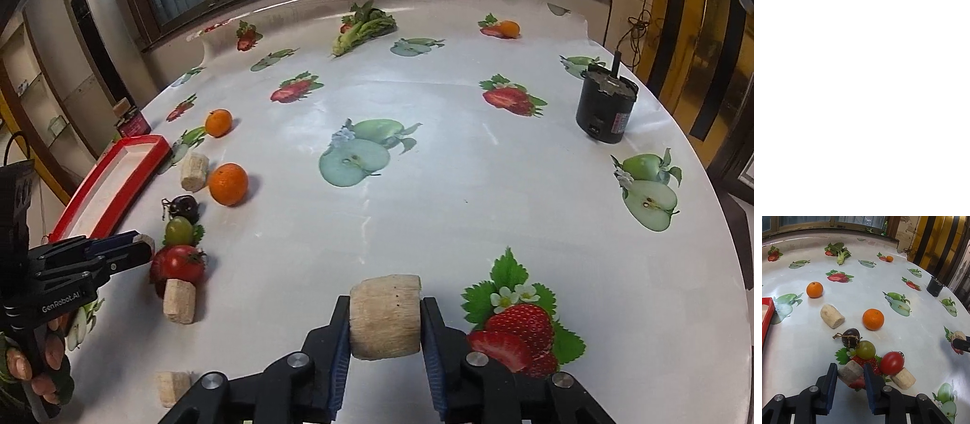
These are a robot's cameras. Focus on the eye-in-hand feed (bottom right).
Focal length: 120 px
The breadth of the green grape at (865, 349) is about 1 in.
Looking at the green grape at (865, 349) and the pale banana chunk at (851, 371), the camera sits closer to the pale banana chunk.
Between the larger banana chunk at (832, 315) and the red tomato at (892, 363), the lens is nearest to the red tomato.
